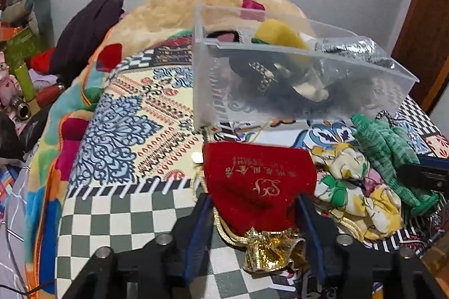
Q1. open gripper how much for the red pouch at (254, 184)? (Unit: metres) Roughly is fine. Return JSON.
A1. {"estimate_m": 0.06}

